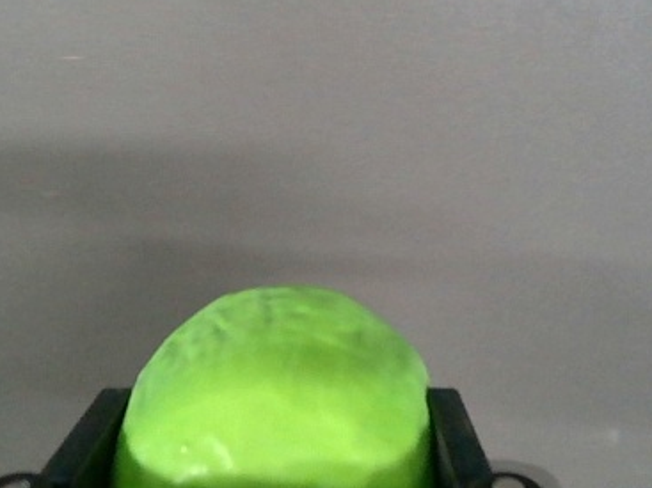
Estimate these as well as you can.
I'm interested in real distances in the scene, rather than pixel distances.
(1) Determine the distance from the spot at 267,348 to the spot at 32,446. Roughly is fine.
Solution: 26 cm.
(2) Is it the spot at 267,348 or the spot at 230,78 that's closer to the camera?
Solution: The spot at 267,348.
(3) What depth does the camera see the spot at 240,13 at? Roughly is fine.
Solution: 28 cm.
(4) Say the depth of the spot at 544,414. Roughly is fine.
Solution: 34 cm.
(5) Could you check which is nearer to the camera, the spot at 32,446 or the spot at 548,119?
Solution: The spot at 548,119.
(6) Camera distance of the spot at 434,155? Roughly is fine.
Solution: 30 cm.
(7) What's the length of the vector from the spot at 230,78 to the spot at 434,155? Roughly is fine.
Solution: 9 cm.
